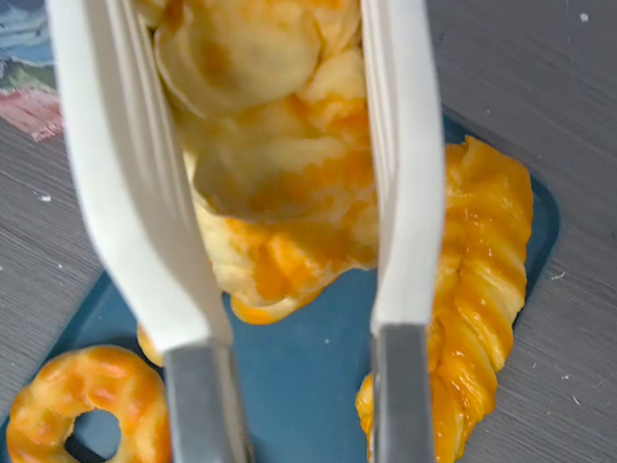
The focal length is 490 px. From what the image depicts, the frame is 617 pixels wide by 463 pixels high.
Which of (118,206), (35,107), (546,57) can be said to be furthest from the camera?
(546,57)

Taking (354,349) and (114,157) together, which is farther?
(354,349)

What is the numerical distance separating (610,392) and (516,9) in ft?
0.991

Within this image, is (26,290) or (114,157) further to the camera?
(26,290)

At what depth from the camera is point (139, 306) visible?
6.6 centimetres

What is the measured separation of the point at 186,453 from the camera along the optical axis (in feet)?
0.205

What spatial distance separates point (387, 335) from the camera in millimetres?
65

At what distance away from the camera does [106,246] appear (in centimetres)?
6.7

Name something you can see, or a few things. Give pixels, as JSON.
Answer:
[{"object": "braided loaf", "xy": [259, 49]}]

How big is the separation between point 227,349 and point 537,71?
0.420 metres

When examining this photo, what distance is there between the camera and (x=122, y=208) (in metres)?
0.067

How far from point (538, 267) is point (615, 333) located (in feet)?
0.263

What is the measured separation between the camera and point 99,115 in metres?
0.071

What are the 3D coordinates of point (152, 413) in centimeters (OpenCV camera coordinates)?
(-9.9, 11.0, 31.1)

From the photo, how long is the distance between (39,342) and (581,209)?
41.7 cm

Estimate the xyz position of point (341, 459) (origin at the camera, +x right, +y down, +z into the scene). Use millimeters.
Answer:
(23, 151, 333)

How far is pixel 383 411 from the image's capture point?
6.4 cm

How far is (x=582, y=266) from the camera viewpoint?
37.6 centimetres
